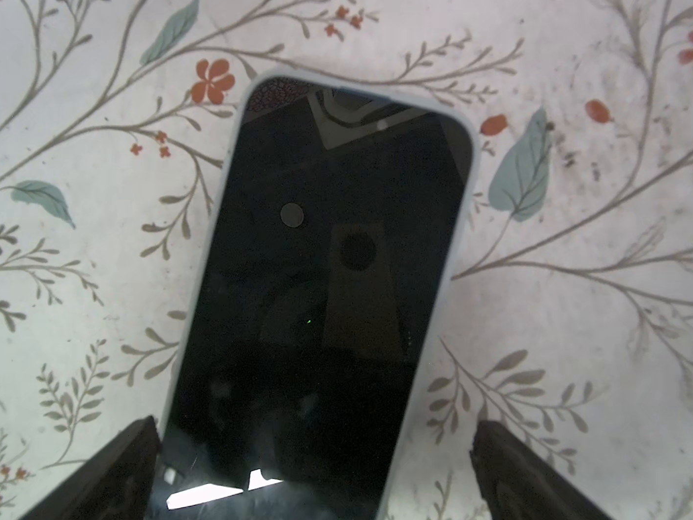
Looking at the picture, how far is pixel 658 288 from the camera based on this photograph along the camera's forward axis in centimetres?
10.9

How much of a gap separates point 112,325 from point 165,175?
54mm

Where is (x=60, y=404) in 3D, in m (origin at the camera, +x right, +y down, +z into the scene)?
(-0.104, 0.049, 0.112)

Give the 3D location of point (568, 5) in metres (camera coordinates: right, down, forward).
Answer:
(0.069, -0.075, 0.108)

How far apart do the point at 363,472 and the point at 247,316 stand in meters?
0.060

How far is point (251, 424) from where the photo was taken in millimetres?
108

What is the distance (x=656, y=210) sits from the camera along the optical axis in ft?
0.358

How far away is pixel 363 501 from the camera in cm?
10.9

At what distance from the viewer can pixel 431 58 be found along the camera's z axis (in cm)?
10.9

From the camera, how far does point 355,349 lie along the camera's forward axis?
107mm

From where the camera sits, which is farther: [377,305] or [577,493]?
[377,305]

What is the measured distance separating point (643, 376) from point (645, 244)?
38mm

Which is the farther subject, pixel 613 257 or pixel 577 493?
pixel 613 257

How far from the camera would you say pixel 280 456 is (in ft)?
0.354

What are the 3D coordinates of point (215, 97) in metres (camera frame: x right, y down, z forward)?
(-0.046, -0.053, 0.110)

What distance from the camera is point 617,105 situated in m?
0.109

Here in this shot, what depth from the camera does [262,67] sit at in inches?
4.30

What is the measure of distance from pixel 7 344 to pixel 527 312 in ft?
0.598

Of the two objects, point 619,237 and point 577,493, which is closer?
point 577,493

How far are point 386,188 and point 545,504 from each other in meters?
0.080

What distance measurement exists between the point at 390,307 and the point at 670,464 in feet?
0.311
